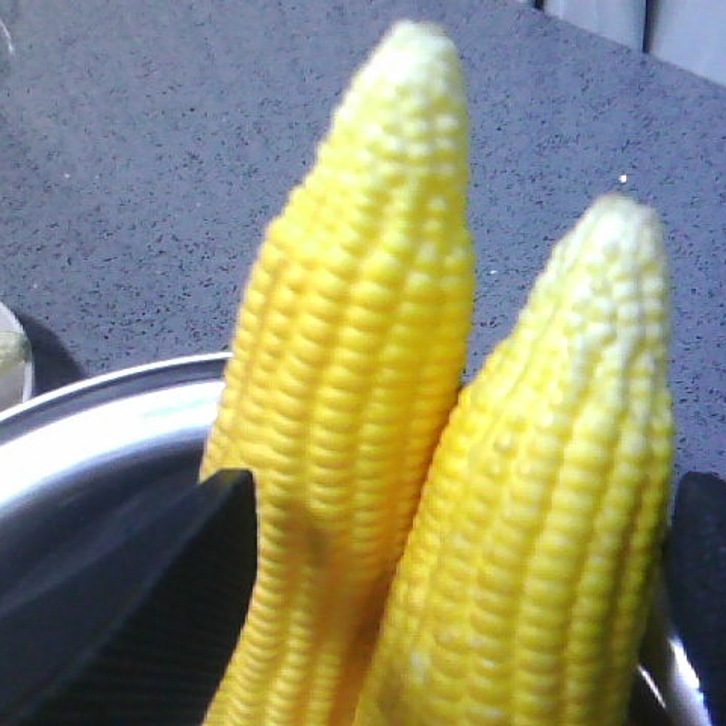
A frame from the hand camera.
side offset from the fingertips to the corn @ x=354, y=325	left: 1.8 centimetres
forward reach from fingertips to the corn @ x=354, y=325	0.6 centimetres
